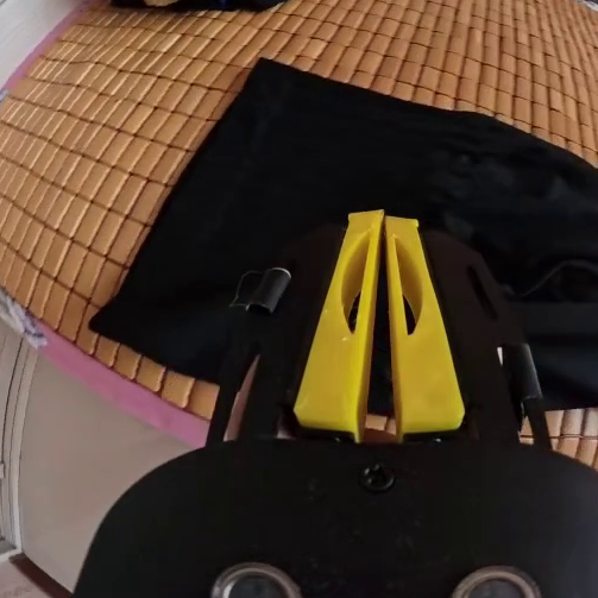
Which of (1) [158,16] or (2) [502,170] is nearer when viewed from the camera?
(2) [502,170]

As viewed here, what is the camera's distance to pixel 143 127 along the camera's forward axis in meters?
0.31

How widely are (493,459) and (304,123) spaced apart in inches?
11.85

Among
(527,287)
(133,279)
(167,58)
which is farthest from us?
(167,58)

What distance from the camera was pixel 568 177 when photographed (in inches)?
9.18

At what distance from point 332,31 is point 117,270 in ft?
1.16

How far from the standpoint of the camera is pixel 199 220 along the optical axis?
10.72 inches

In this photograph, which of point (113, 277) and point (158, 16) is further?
point (158, 16)

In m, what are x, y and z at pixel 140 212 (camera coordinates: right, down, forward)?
(-0.146, -0.069, 0.286)

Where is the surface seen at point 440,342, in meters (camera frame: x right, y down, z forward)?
(0.032, 0.011, 0.075)

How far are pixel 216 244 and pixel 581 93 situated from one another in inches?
18.96

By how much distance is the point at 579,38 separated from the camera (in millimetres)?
293

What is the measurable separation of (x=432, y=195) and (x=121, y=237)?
274 millimetres

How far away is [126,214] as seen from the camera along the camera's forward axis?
0.29m

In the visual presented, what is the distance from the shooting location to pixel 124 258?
0.913 ft

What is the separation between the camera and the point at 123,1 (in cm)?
35.2

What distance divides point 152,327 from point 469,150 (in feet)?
1.01

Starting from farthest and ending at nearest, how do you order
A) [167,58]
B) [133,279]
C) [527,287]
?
[167,58] → [133,279] → [527,287]

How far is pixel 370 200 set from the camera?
259 mm

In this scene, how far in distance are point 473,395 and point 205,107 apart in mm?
349

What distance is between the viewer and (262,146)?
0.920 feet

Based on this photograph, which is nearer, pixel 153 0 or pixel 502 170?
pixel 502 170

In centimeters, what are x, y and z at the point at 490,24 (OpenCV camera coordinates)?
(25.2, -37.9, 30.3)
